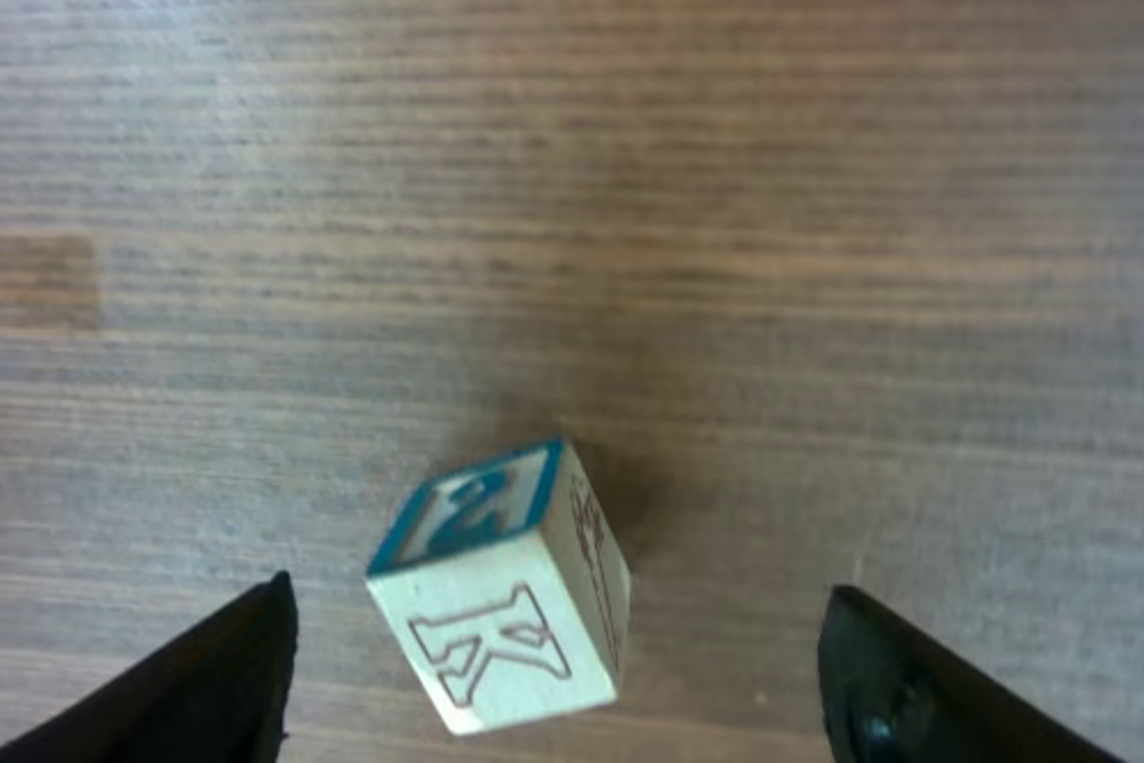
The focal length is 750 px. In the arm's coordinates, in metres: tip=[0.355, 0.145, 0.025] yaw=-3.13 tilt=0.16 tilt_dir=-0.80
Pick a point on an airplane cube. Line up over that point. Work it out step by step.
Airplane cube: at (497, 575)
Going straight down, the gripper lands at: (559, 601)
Error right in the image ≈ -0.008 m
Error up in the image ≈ 0.003 m
Image right, in the arm's axes = (cos(yaw), sin(yaw)) = (cos(-3.13), sin(-3.13)) = (-1.000, -0.012)
Image up, in the arm's axes = (-sin(yaw), cos(yaw)) = (0.012, -1.000)
Move = error right × image right + error up × image up = -0.008 × (-1.000, -0.012) + 0.003 × (0.012, -1.000) = (0.008, -0.003) m
Goal = tip + move = (0.355, 0.145) + (0.008, -0.003) = (0.363, 0.142) m
Distance to move = √(0.008² + (-0.003)²) = 0.009 m
Lined up already (within 0.02 m)? 0.009 < 0.02, so yes
